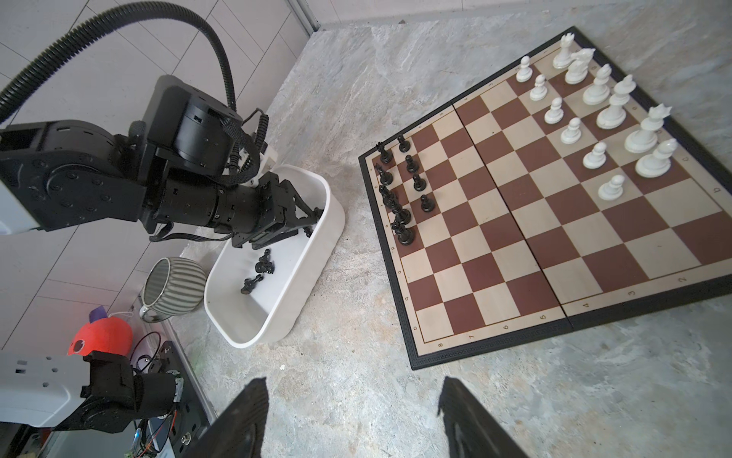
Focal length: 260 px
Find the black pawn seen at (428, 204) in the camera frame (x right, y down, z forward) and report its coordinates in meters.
(0.092, -0.047, 0.310)
